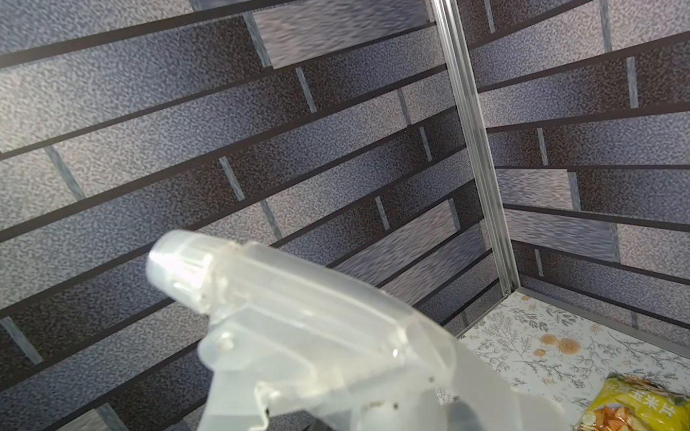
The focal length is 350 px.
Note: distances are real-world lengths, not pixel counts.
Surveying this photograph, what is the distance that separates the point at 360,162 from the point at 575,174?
0.413m

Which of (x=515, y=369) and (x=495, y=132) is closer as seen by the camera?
(x=515, y=369)

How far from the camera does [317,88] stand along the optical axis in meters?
0.634

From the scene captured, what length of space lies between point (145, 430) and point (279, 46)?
24.42 inches

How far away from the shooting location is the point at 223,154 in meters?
0.590

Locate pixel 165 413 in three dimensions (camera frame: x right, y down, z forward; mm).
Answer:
(-286, 301, 603)

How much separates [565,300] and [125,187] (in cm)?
88.2

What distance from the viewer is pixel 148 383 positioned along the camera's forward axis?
0.589 m

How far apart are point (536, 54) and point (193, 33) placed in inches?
22.29

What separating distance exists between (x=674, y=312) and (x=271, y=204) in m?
0.731

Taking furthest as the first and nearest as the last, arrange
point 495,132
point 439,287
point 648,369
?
1. point 439,287
2. point 495,132
3. point 648,369

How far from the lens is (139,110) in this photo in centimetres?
54.3

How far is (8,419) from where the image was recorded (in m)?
0.533

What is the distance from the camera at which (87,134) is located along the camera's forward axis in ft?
1.726

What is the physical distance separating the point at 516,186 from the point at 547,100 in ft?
0.663

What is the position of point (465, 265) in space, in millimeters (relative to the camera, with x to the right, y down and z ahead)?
(303, 116, 823)

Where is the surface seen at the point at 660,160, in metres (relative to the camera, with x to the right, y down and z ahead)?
(0.484, -0.079, 0.469)

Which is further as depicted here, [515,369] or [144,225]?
[515,369]

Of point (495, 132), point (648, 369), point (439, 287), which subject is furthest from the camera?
point (439, 287)

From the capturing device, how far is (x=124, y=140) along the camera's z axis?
0.542m

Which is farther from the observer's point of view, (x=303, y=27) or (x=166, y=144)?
(x=303, y=27)

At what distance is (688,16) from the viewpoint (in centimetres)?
38.6

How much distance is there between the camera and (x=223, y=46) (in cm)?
57.3
